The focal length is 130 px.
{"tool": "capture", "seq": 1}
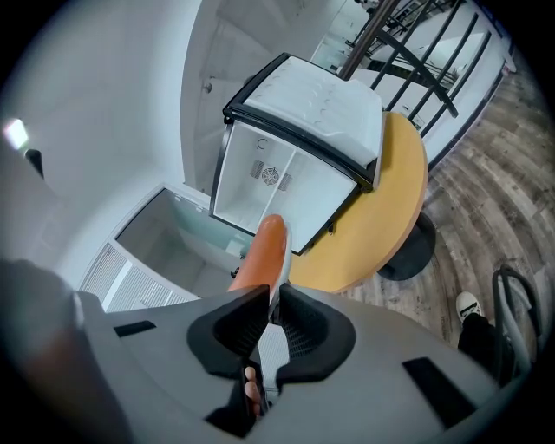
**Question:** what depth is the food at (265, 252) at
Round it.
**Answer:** 13 cm

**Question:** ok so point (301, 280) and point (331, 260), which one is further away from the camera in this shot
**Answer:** point (301, 280)

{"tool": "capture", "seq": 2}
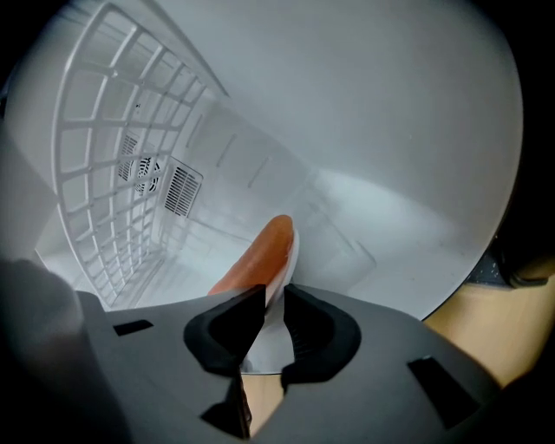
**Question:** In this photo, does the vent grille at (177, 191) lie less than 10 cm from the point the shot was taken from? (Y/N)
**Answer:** N

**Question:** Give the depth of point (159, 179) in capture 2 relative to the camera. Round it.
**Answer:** 17 cm

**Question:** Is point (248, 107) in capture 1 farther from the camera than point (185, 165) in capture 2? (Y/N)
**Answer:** Y

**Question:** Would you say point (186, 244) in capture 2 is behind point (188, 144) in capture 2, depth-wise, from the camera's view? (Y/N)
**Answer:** Y

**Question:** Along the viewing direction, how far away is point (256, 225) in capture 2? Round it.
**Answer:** 24 cm

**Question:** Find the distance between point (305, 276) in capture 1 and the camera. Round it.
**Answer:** 53 cm

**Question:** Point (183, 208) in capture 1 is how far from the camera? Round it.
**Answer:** 158 cm

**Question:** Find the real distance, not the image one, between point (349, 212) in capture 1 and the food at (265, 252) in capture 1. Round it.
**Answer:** 41 cm

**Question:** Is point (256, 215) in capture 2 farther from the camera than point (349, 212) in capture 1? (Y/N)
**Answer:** N

